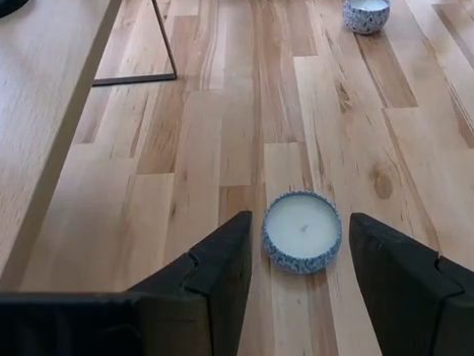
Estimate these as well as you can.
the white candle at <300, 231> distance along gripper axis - 12.9 centimeters.
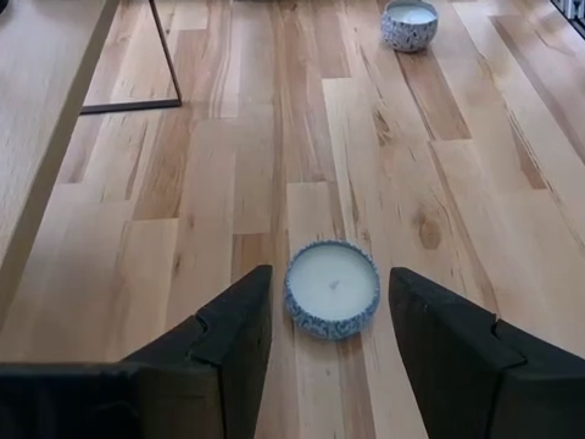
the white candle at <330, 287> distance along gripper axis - 13.1 centimeters.
